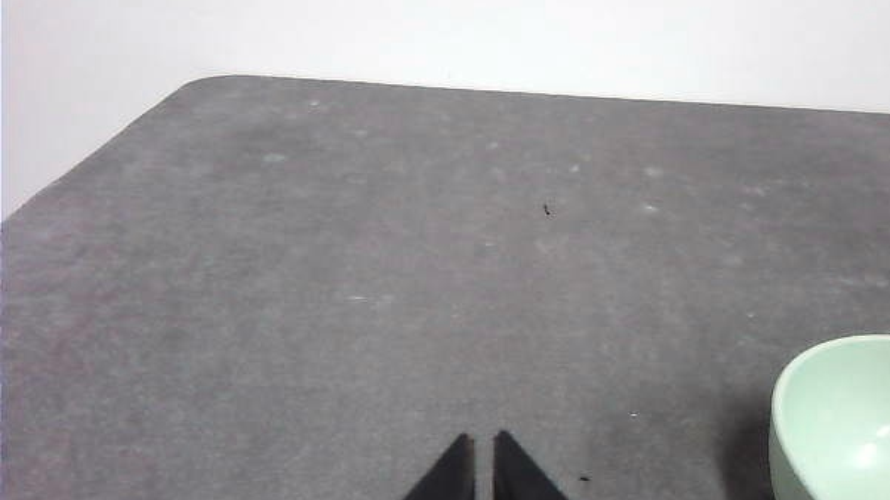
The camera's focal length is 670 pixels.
[INFO] L/R offset from the fingertips to the bowl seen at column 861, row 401: 6.1 inches right
